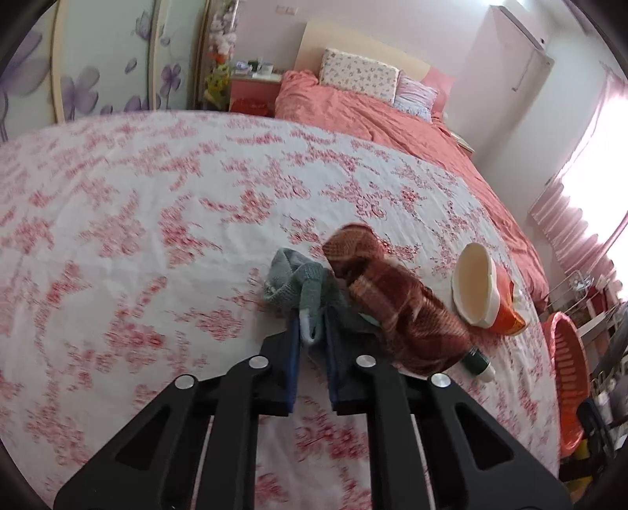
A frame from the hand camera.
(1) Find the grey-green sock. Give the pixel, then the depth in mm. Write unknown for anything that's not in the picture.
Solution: [302, 286], 128 millimeters
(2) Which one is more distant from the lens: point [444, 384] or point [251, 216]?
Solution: point [251, 216]
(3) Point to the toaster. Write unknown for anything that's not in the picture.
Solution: unknown
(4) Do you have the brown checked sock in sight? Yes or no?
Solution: Yes.
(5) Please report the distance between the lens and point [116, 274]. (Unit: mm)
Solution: 121
